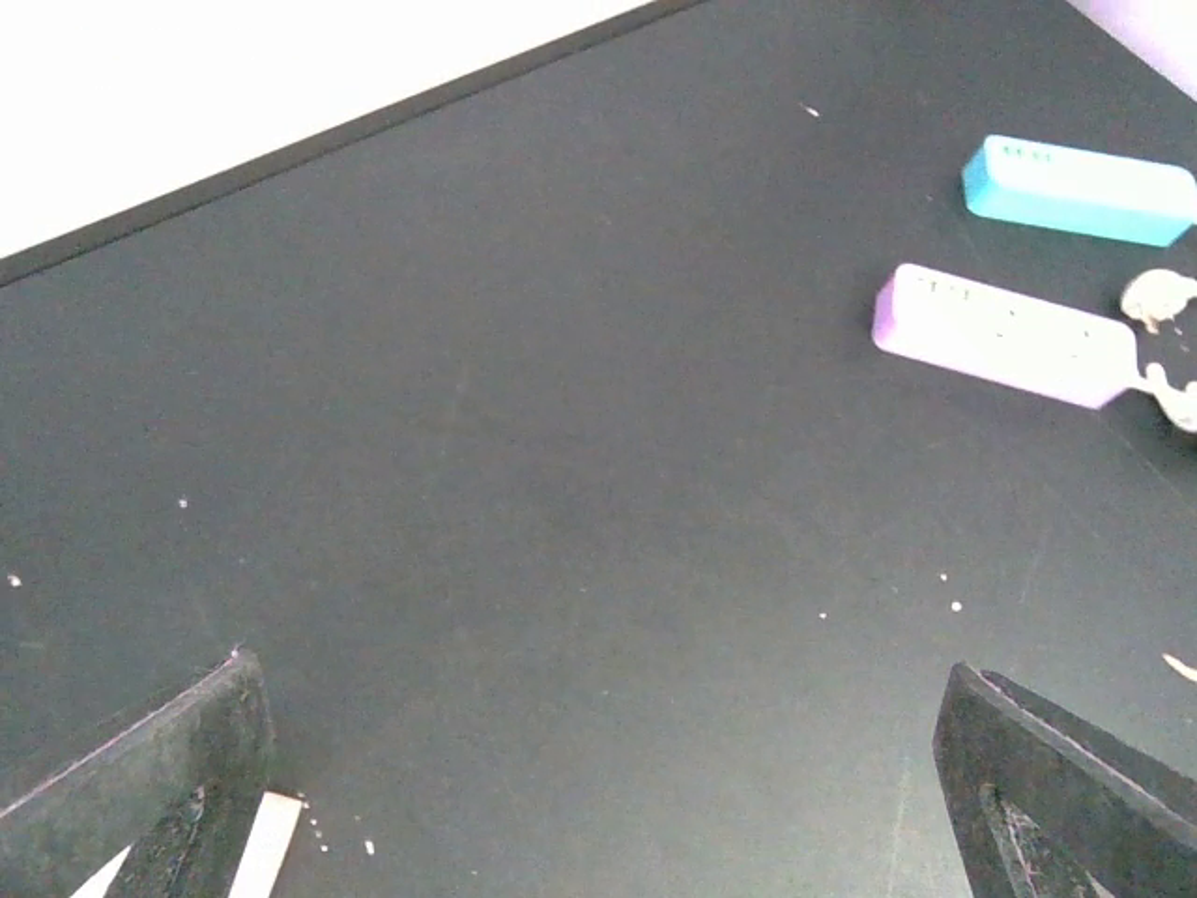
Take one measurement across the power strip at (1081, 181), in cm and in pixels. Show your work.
Actual size: about 5.4 cm
Edge pixels: (1073, 230), (1086, 153)
Apparent size = sqrt((1086 - 1073)^2 + (230 - 153)^2) = 78 px
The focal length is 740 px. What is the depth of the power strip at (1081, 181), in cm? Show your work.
Distance from the camera = focal length * actual size / apparent size = 740 * 5.4 / 78 = 51.2 cm
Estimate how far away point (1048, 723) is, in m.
0.077
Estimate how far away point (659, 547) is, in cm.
41.0
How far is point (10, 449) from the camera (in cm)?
39.5
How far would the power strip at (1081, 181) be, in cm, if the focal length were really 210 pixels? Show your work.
Distance from the camera = focal length * actual size / apparent size = 210 * 5.4 / 78 = 14.5 cm
